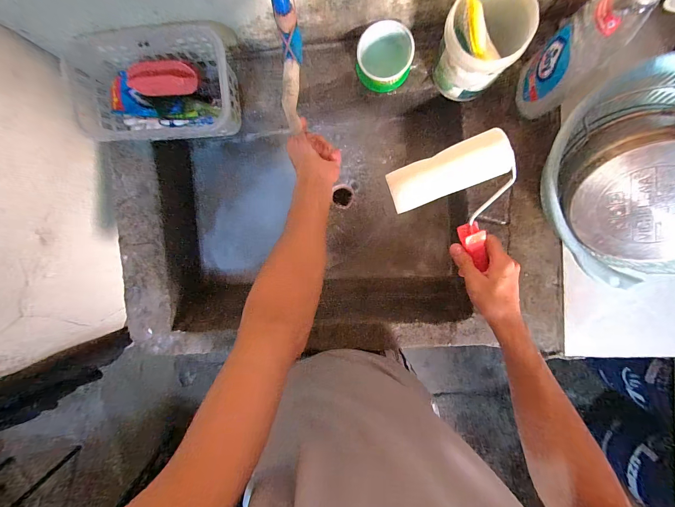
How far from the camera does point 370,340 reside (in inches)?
23.03

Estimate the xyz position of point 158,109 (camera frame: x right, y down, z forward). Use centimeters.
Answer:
(-35.5, -28.5, 57.3)

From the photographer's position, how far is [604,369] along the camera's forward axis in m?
1.10

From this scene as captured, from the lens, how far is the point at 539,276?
1.765 ft

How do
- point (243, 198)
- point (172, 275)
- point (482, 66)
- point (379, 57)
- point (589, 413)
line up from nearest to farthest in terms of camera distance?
point (482, 66)
point (379, 57)
point (172, 275)
point (243, 198)
point (589, 413)

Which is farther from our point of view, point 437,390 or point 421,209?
point 437,390

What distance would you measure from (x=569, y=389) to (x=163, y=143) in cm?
172.8

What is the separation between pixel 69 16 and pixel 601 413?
1872 mm

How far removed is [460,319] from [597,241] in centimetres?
24.9

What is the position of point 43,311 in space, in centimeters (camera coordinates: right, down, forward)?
(-73.7, 14.4, 72.8)

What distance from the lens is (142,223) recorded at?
614 millimetres

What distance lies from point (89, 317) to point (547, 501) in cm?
112.0

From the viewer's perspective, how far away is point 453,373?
1349mm

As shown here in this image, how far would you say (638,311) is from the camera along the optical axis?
1.710 feet

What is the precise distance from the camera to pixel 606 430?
1098mm

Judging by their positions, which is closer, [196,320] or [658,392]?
[196,320]

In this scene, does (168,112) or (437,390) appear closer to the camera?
(168,112)

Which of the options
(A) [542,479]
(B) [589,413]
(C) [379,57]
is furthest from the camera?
(B) [589,413]

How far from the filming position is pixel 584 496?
0.984 feet

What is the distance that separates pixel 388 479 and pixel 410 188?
0.923ft

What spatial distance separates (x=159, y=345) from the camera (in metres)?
0.62

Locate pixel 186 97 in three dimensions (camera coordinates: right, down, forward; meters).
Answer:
(-0.295, -0.304, 0.565)

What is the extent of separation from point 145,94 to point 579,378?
5.713 feet
